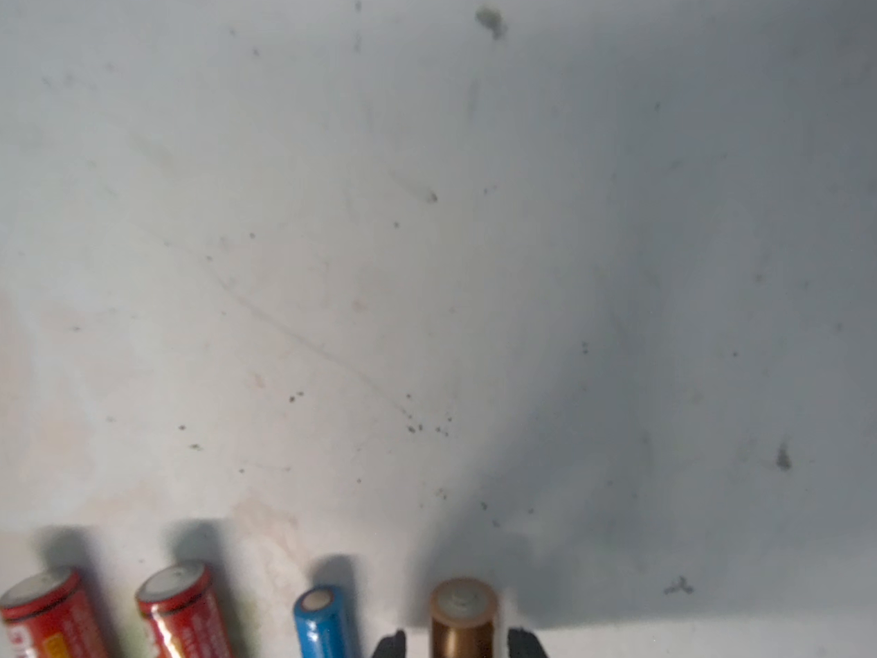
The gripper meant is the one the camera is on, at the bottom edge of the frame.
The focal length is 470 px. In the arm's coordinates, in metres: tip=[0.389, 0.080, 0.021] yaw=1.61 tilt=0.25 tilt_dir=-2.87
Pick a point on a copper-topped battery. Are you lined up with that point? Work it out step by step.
Copper-topped battery: at (464, 604)
Going straight down, the gripper lands at: (443, 647)
Gap right in the picture ≈ 0.004 m
Gap up in the picture ≈ 0.009 m
Picture right, in the arm's axes = (cos(yaw), sin(yaw)) = (cos(1.61), sin(1.61)) = (-0.039, 0.999)
Picture up, in the arm's axes = (-sin(yaw), cos(yaw)) = (-0.999, -0.039)
Move = gap right · picture right + gap up · picture up = 0.004 · (-0.039, 0.999) + 0.009 · (-0.999, -0.039) = (-0.009, 0.004) m
Goal = tip + move = (0.389, 0.080) + (-0.009, 0.004) = (0.380, 0.084) m
Length of the move = √((-0.009)² + 0.004²) = 0.010 m
Lined up (within 0.02 m)? 0.010 < 0.02, so yes
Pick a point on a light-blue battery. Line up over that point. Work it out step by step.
Light-blue battery: at (317, 612)
Going straight down, the gripper lands at: (443, 647)
Gap right in the picture ≈ -0.027 m
Gap up in the picture ≈ 0.006 m
Picture right, in the arm's axes = (cos(yaw), sin(yaw)) = (cos(1.61), sin(1.61)) = (-0.039, 0.999)
Picture up, in the arm's axes = (-sin(yaw), cos(yaw)) = (-0.999, -0.039)
Move = gap right · picture right + gap up · picture up = -0.027 · (-0.039, 0.999) + 0.006 · (-0.999, -0.039) = (-0.005, -0.027) m
Goal = tip + move = (0.389, 0.080) + (-0.005, -0.027) = (0.384, 0.053) m
Length of the move = √((-0.005)² + (-0.027)²) = 0.027 m
Lined up before moving (within 0.02 m)? 0.027 ≥ 0.02, so no
